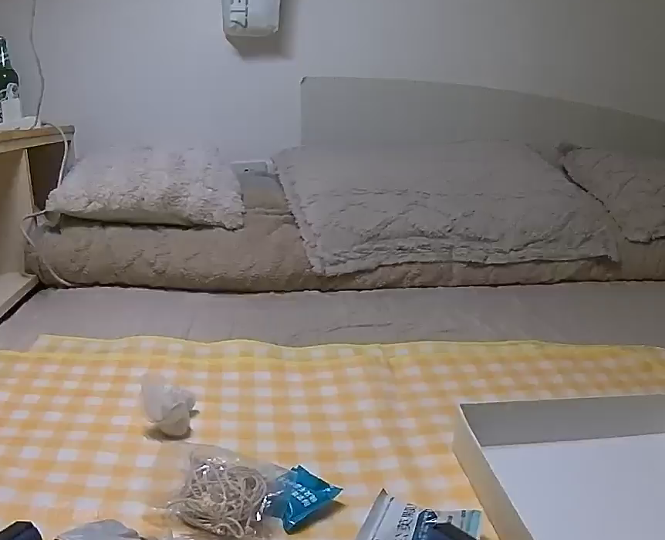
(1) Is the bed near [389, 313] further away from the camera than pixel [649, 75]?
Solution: No.
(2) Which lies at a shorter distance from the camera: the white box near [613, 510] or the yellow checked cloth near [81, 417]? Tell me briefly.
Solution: It looks like the white box is nearer.
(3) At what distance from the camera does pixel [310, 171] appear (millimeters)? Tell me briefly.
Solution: 1252 millimeters.
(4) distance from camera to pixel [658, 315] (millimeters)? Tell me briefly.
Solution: Looks like 1011 millimeters.
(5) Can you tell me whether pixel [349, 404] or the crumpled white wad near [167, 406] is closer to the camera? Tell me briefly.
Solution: Closer: the crumpled white wad near [167, 406]
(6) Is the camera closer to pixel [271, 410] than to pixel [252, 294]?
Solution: Yes.
